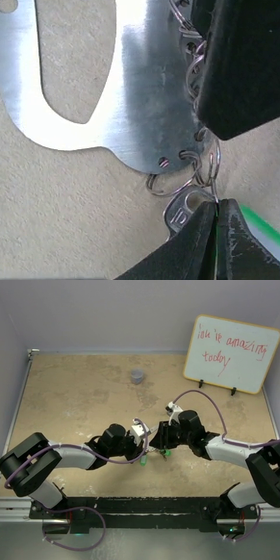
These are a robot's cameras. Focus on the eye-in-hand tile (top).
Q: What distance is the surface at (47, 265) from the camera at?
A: Approximately 16.2 cm.
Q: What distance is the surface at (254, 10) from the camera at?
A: Approximately 7.8 cm.
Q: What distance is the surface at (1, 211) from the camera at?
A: Approximately 16.6 cm.
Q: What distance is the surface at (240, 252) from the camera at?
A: Approximately 9.1 cm.
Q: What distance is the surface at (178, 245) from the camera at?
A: Approximately 10.0 cm.
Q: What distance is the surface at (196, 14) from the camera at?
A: Approximately 13.4 cm.
